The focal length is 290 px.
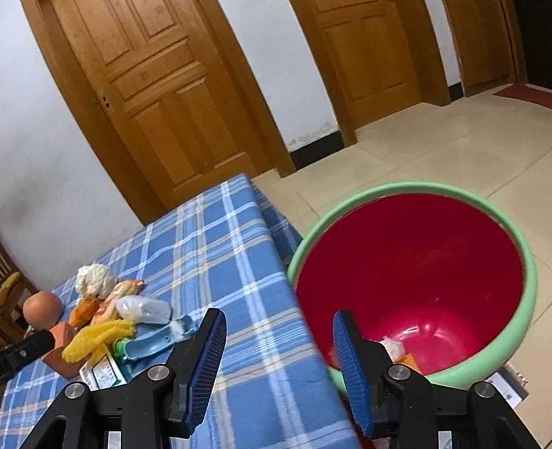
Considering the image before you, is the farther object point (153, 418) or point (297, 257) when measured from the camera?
point (297, 257)

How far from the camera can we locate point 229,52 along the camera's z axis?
1350 mm

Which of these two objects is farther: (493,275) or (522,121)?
(522,121)

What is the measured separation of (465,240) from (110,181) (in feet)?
5.563

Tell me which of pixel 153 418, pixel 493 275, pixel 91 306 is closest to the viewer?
pixel 153 418

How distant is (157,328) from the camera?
27.5 centimetres

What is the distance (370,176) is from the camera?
1.417 metres

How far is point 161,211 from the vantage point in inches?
72.83

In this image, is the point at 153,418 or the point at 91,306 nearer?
the point at 153,418

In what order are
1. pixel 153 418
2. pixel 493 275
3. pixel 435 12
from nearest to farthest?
pixel 153 418, pixel 493 275, pixel 435 12

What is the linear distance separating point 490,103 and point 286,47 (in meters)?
1.500

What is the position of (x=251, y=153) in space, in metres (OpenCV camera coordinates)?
(-0.158, -0.458, 1.869)

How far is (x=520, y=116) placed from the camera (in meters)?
1.319

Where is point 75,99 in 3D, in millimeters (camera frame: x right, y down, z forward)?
(-1094, -696, 1230)

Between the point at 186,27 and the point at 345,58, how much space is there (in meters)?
1.030

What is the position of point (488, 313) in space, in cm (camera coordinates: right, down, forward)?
(26.3, 10.6, 28.2)

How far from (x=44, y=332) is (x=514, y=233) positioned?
410 millimetres

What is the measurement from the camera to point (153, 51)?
1.415m

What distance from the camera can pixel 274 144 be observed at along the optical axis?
5.457 feet

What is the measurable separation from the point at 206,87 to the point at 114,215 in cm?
94.3

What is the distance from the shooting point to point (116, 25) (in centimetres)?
126.3

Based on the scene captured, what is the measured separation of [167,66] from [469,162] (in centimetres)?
172.2

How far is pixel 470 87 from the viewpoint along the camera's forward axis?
177.0 cm
